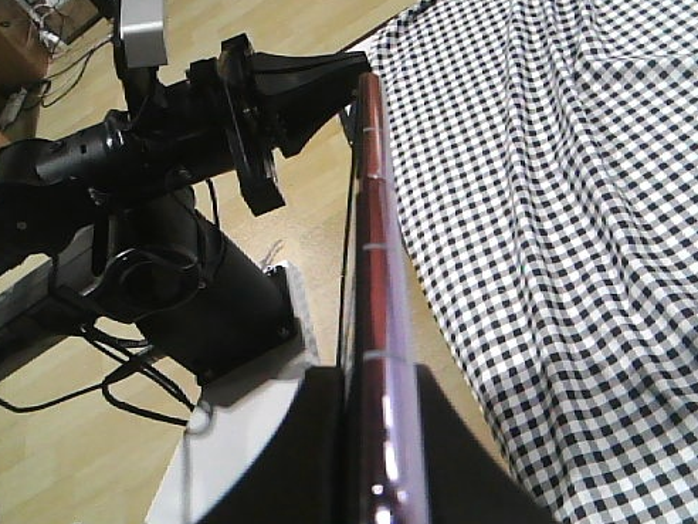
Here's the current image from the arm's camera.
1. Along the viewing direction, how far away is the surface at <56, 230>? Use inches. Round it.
The surface at <56, 230> lies at roughly 17 inches from the camera.
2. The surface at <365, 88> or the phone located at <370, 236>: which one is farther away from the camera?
Of the surface at <365, 88> and the phone located at <370, 236>, the one farther from the camera is the surface at <365, 88>.
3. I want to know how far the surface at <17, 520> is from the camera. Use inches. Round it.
The estimated depth of the surface at <17, 520> from the camera is 67 inches.
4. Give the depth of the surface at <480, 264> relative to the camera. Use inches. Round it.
The surface at <480, 264> is at a depth of 34 inches.
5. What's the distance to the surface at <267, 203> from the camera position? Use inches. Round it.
The camera sees the surface at <267, 203> at a depth of 16 inches.
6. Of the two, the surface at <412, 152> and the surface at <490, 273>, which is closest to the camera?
In the depth comparison of the surface at <412, 152> and the surface at <490, 273>, the closer one is the surface at <490, 273>.
